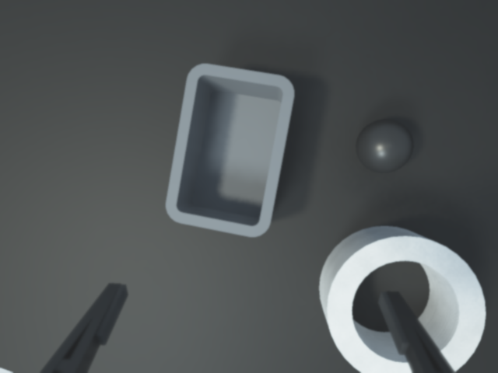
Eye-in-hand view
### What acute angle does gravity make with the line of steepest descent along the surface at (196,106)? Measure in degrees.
1

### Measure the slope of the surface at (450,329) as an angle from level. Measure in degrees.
90

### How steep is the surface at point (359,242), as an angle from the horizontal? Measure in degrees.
90

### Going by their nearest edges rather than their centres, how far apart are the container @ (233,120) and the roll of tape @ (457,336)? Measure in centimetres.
6.1

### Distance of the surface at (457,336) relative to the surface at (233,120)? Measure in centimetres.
23.8

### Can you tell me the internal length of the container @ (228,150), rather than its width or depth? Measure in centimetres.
10.2

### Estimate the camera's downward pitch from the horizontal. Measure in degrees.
85

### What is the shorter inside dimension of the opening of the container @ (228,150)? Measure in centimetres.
6.3

